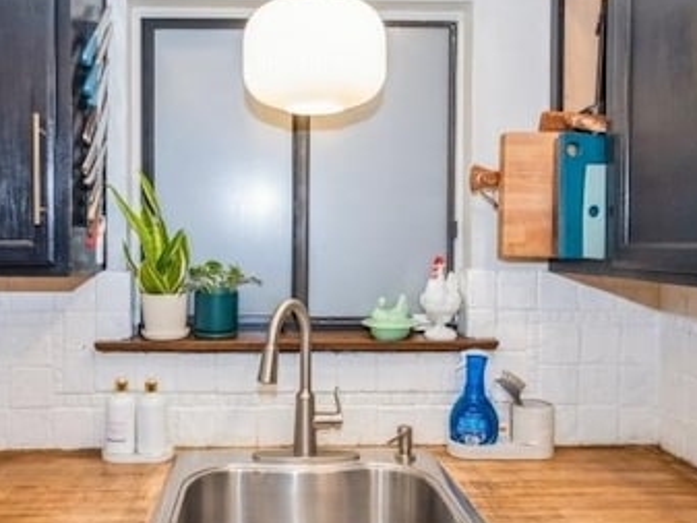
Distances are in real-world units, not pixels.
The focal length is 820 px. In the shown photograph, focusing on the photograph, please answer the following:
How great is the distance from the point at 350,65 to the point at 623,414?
117 centimetres

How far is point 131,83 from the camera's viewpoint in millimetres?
1965

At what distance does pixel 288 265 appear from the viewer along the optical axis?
2.12m

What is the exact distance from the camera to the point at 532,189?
1.80 metres

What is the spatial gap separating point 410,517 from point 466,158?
0.88m

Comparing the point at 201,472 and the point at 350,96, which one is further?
the point at 201,472

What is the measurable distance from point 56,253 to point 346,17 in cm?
70

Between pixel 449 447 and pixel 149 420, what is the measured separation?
2.32 feet

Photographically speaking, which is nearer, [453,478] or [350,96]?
[350,96]

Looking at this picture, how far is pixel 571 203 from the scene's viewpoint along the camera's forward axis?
1.73m

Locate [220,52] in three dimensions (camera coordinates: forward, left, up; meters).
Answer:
(2.08, 0.33, 0.54)

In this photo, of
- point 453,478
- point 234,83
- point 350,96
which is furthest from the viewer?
point 234,83

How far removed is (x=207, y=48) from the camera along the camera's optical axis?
2.08 metres

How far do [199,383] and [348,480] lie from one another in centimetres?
42

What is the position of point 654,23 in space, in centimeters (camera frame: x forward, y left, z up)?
(148, -53, 42)

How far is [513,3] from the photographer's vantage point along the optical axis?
2021 millimetres

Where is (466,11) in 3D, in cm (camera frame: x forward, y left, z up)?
(206, -29, 63)

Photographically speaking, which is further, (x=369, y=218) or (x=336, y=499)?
(x=369, y=218)

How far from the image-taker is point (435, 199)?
215cm

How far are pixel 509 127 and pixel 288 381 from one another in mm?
822

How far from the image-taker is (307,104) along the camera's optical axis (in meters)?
1.51

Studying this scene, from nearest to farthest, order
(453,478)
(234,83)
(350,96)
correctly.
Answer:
(350,96), (453,478), (234,83)

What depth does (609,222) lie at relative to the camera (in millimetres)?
1672
